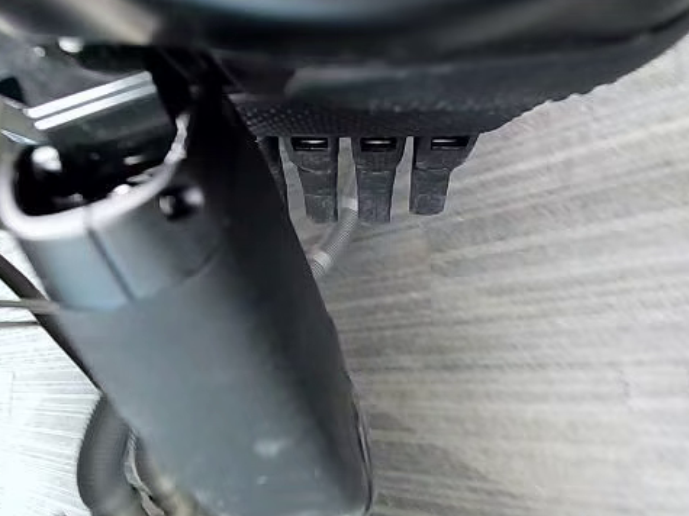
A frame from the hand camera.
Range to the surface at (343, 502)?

about 9.3 cm

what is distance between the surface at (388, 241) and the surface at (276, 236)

about 69.1 cm

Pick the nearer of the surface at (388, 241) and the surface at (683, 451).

the surface at (683, 451)

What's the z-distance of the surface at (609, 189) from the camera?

about 56.4 cm

